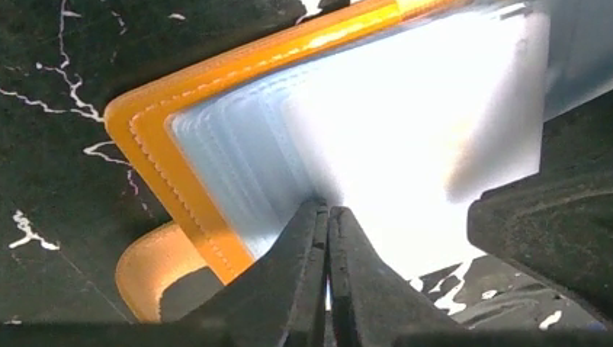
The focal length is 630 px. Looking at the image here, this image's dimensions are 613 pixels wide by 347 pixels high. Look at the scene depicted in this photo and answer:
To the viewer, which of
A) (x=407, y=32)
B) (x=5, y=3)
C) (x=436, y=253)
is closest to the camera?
(x=5, y=3)

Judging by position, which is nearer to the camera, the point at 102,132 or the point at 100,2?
the point at 100,2

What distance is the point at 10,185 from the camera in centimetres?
12.4

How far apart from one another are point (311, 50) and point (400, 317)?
0.055 meters

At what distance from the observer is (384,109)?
129 millimetres

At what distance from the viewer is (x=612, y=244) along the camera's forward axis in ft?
0.396

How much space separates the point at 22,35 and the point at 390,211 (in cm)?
9.2

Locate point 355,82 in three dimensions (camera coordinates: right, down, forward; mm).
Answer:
(10, -18, 121)

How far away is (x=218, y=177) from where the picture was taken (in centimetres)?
13.2

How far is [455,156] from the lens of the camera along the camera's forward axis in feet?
0.478

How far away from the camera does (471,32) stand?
0.118m

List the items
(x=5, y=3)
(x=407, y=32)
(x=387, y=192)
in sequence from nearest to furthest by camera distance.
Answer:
(x=5, y=3) → (x=407, y=32) → (x=387, y=192)

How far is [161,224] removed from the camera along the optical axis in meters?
0.147

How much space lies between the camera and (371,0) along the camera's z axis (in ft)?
0.374

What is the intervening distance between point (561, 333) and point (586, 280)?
10.9 centimetres

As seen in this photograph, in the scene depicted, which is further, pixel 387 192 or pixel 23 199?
pixel 387 192

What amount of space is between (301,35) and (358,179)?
4.1cm

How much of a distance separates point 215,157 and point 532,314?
205 millimetres

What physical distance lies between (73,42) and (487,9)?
0.074 meters

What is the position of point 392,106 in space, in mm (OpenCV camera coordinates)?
(18, -14, 129)

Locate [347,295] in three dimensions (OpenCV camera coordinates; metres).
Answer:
(0.006, 0.017, 0.090)

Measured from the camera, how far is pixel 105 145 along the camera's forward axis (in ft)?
0.405
